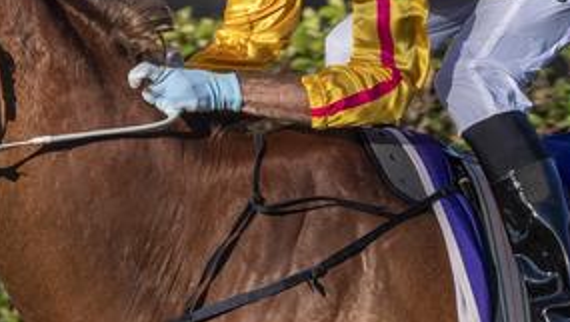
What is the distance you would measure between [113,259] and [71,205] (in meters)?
0.13

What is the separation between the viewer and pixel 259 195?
7268mm

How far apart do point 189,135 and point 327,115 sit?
436 mm

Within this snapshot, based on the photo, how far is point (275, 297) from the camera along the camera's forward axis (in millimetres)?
7065

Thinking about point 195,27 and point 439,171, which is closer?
point 439,171

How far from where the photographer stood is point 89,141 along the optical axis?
7.11 metres

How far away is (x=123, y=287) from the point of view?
280 inches

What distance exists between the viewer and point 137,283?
712 cm

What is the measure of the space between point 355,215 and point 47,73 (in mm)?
671

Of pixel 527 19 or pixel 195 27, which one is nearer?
pixel 527 19

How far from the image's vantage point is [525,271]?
24.4 feet

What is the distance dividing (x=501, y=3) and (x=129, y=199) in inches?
40.6

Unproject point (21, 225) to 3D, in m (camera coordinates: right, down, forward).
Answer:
(-0.46, 0.11, 7.06)

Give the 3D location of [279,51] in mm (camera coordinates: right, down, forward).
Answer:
(-12, -226, 8264)

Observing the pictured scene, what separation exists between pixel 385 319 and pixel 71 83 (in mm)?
694

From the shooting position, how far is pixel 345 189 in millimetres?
7427

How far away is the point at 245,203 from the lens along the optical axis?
7292 millimetres

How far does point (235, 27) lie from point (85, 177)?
123 centimetres

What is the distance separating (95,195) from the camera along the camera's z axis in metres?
7.12

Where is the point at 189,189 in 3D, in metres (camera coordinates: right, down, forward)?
(-0.17, 0.05, 7.27)
